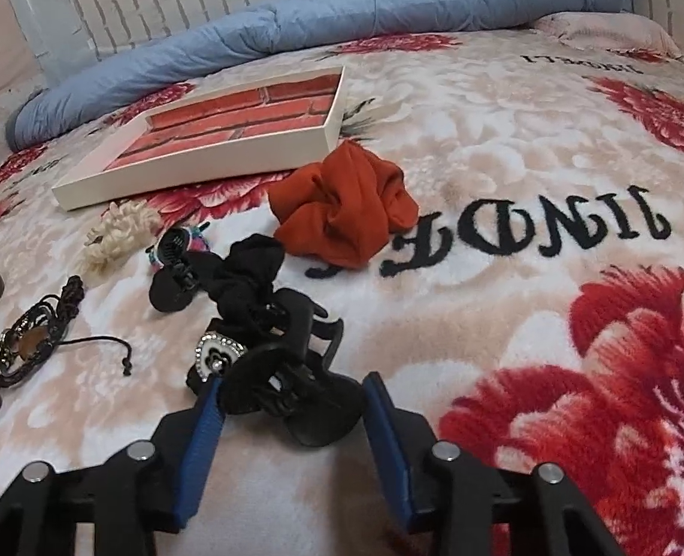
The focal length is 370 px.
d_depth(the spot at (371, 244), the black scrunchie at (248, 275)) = 43 mm
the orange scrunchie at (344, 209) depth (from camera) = 167 mm
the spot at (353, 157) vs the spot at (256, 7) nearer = the spot at (353, 157)
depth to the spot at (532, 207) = 204 mm
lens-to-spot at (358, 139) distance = 319 mm
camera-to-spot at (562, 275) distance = 161 mm
